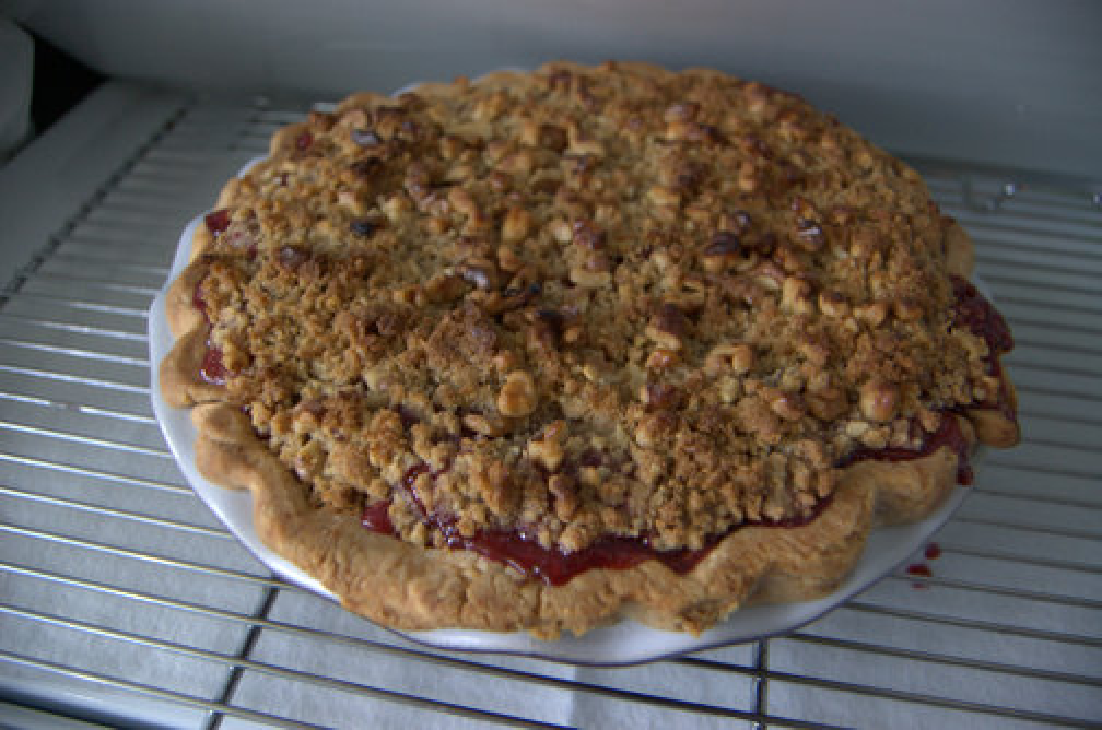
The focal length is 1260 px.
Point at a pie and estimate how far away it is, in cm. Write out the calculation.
Location: (580, 346)
Endpoints: (173, 346), (1006, 346)
Size in the image = 1006 - 173 = 833 px
Physical size ≈ 26.0 cm
Depth = focal length * physical size / size in the image = 1260 * 26.0 / 833 = 39.3 cm
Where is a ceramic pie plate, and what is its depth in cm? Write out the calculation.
Location: (563, 648)
Endpoints: (169, 444), (845, 602)
Size in the image = sqrt((845 - 169)^2 + (602 - 444)^2) = 694 px
Physical size ≈ 19.6 cm
Depth = focal length * physical size / size in the image = 1260 * 19.6 / 694 = 35.6 cm
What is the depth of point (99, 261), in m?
0.510
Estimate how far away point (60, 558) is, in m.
0.422
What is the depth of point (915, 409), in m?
0.388
